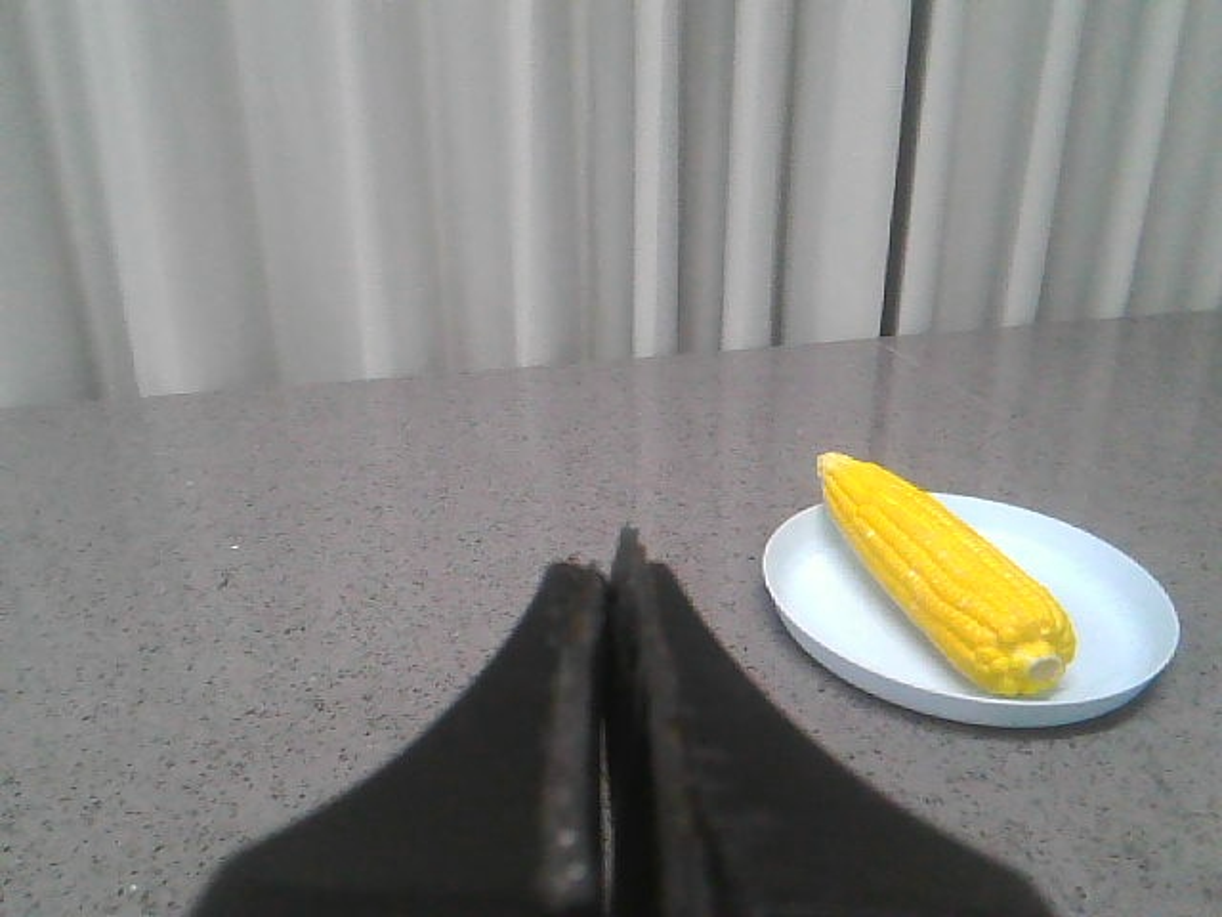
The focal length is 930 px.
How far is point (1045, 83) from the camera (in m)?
0.849
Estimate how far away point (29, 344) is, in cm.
74.6
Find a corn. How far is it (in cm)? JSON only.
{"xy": [946, 568], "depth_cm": 41.7}
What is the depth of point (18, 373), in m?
0.747
